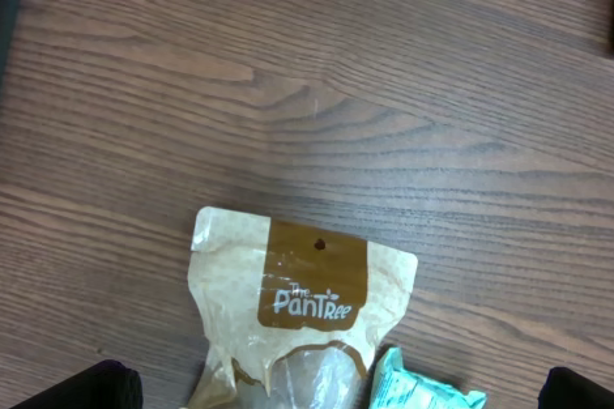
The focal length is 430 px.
1. which way to nudge the arm for the brown snack pouch, left or right
left
2. In the approach direction, what's the distance between the fingertips and the brown snack pouch, in inches? Digits only.
5.7
